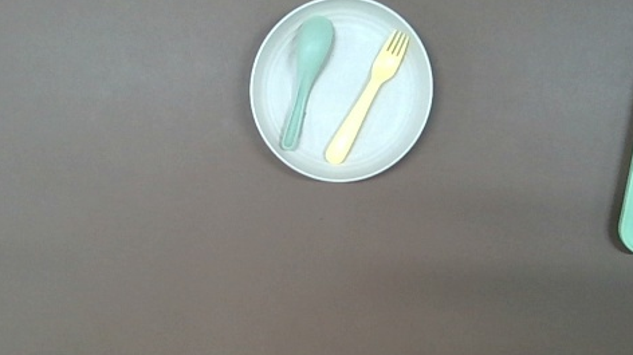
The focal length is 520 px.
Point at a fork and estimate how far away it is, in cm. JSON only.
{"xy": [392, 52], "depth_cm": 57.2}
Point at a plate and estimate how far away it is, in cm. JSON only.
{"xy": [392, 129], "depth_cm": 59.0}
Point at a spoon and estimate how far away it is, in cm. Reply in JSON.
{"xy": [314, 42], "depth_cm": 56.5}
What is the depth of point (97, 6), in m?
0.582
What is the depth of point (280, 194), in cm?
61.3
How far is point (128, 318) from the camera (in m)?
0.650
